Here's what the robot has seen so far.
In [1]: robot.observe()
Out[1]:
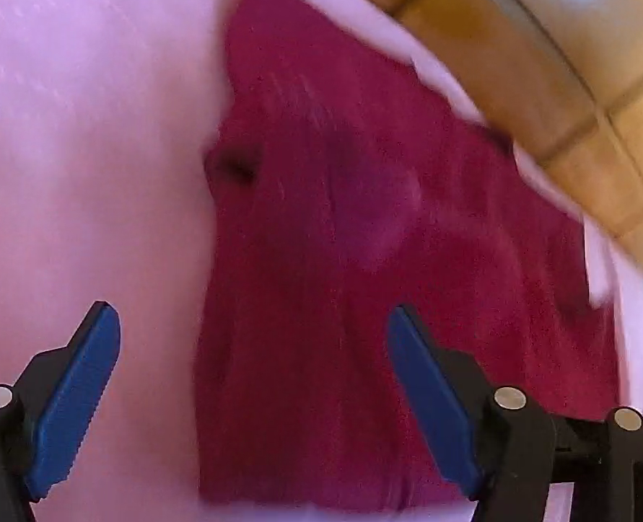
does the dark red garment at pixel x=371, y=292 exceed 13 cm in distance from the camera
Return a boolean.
true
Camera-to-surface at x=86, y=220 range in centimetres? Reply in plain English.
The camera is 14.7 cm from the surface at x=86, y=220.
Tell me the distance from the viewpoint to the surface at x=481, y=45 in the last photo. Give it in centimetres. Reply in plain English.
Looks like 49.1 cm.
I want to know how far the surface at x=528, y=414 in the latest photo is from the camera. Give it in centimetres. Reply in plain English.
The depth is 7.7 cm.
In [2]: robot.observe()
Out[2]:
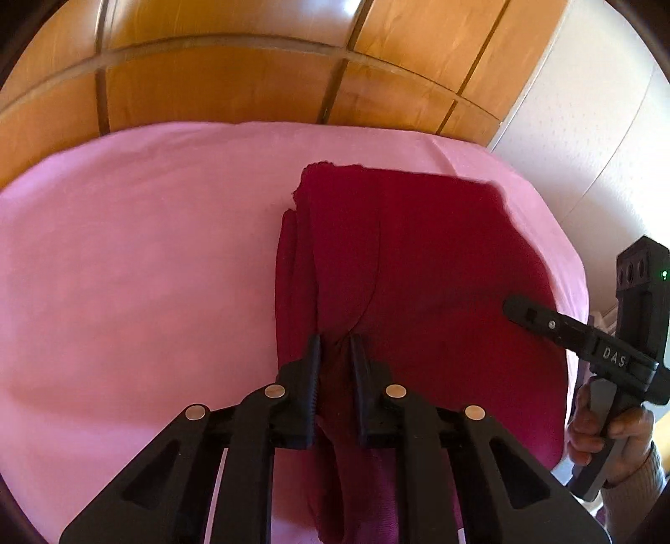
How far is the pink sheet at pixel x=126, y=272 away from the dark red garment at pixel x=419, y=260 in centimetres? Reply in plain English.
Close to 21.6 cm.
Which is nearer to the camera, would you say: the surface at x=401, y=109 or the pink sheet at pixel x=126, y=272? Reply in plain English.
The pink sheet at pixel x=126, y=272, it seems.
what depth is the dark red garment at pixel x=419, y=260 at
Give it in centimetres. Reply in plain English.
The dark red garment at pixel x=419, y=260 sits about 17.2 cm away.
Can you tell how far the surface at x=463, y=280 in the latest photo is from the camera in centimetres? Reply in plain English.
Depth: 17.0 cm.
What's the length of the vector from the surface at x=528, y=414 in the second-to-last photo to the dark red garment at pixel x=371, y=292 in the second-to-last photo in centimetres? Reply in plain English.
approx 13.6 cm
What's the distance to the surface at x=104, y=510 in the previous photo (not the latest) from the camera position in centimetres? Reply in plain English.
It's about 11.0 cm away.
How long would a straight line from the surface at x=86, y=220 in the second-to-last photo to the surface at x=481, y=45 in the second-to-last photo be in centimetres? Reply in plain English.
Close to 52.1 cm.
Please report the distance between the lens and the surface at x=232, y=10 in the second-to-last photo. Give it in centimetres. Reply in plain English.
Close to 26.1 cm.
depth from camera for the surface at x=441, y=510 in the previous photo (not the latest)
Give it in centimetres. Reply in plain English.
Close to 19.9 cm.
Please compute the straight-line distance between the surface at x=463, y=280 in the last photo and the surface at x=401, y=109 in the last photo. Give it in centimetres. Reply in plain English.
Somewhere around 44.7 cm.
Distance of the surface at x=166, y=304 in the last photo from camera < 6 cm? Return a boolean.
false
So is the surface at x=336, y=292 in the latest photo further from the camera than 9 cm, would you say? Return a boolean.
true
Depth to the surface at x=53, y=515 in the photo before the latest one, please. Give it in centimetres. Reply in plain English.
I'd estimate 9.8 cm.
